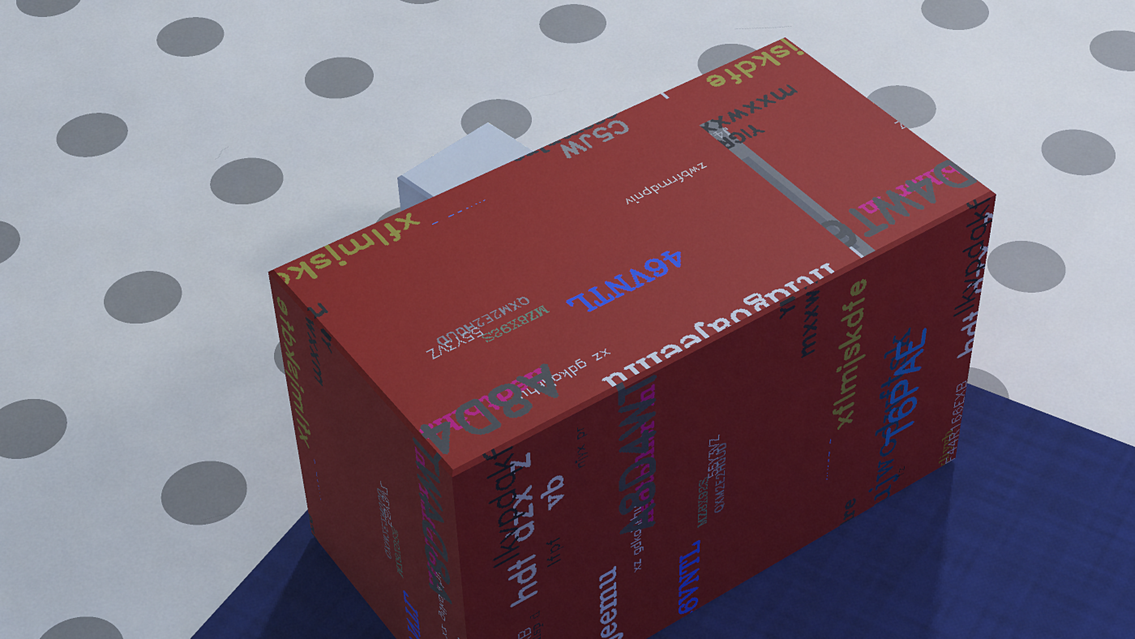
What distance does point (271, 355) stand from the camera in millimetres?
492

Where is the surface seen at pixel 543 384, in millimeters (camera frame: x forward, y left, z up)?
(370, 4, -12)

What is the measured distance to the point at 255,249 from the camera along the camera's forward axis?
0.520 m

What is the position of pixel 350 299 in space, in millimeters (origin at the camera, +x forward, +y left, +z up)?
(387, 41, 4)

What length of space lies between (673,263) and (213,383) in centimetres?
14.2

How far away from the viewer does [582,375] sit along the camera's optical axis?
1.218 ft

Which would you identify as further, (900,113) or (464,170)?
(900,113)

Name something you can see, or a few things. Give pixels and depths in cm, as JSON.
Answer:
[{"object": "box", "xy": [636, 358], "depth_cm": 37.4}]

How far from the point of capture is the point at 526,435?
0.361 metres

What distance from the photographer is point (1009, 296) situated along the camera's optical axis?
501 mm

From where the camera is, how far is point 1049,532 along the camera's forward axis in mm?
444

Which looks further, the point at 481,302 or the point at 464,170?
the point at 464,170

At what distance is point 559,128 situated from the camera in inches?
21.75

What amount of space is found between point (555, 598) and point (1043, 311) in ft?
0.538

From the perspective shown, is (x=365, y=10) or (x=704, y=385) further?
(x=365, y=10)

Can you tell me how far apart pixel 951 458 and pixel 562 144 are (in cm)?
11.5

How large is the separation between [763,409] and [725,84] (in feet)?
0.242

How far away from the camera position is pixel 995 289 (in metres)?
0.503
